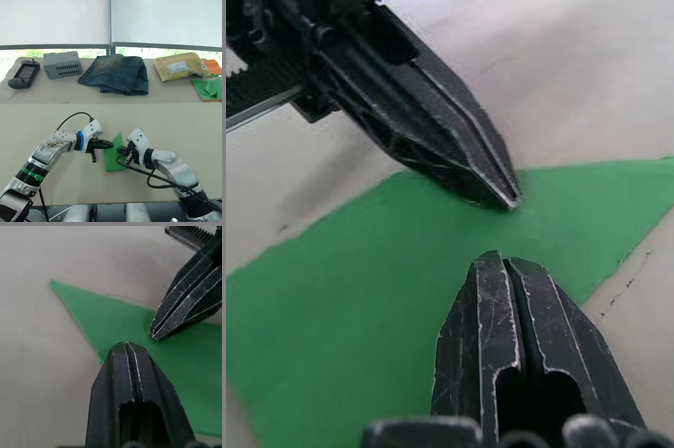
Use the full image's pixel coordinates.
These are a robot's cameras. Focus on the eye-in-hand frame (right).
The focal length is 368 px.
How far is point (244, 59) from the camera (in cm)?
11.7
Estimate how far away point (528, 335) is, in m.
0.064
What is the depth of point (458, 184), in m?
0.115
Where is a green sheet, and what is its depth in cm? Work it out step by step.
Location: (368, 271)
Opposite edges: (237, 396), (638, 159)
Size in the image = sqrt((638 - 237)^2 + (396 - 159)^2) = 466 px
Actual size ≈ 13.5 cm
Distance from the camera = focal length * actual size / size in the image = 368 * 13.5 / 466 = 10.7 cm
